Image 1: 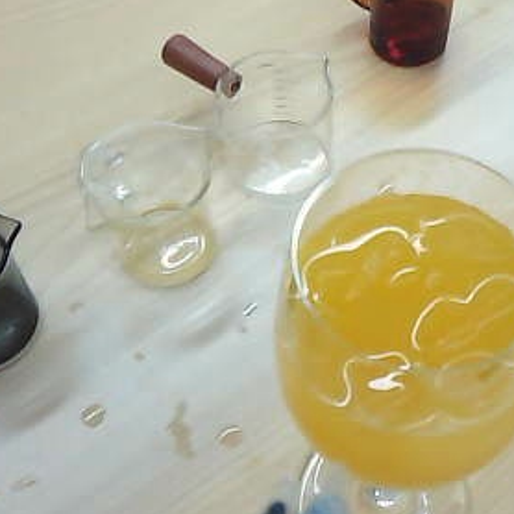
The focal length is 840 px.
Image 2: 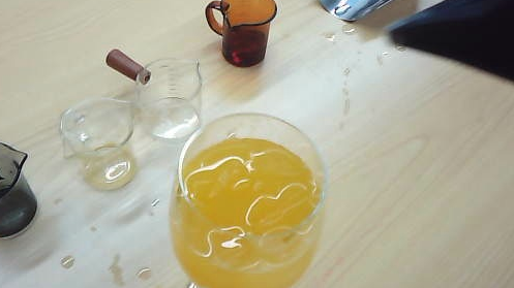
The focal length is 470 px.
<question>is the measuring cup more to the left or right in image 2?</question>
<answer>left</answer>
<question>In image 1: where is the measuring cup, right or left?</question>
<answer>left</answer>
